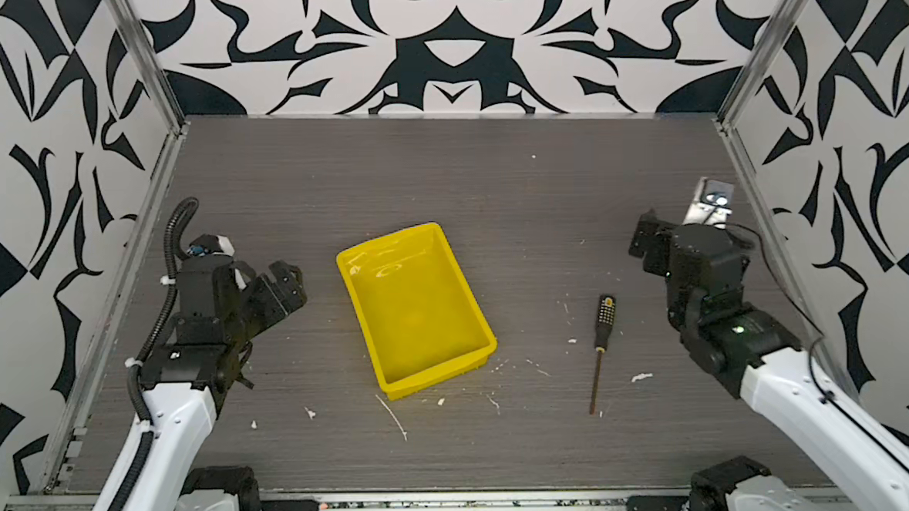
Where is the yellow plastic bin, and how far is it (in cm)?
(419, 321), 95.5 cm
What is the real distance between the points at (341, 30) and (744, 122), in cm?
86.9
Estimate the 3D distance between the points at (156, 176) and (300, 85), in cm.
35.0
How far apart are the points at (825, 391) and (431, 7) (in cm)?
83.5
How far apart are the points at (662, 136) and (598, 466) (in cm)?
71.7
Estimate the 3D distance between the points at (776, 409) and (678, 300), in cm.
13.9
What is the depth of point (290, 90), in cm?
123.7
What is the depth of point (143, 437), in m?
0.501
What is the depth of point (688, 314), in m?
0.618
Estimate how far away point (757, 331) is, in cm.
58.7
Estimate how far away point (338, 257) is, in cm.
93.3
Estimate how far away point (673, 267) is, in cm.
64.2
